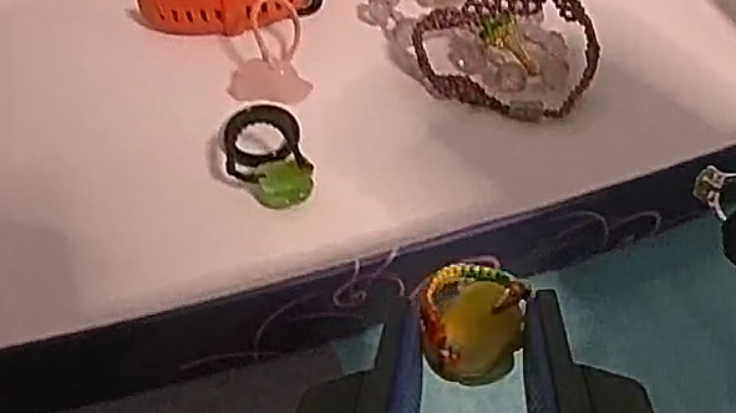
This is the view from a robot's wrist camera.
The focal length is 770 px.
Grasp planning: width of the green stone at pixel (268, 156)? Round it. 2 centimeters.
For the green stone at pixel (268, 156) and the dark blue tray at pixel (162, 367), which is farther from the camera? The green stone.
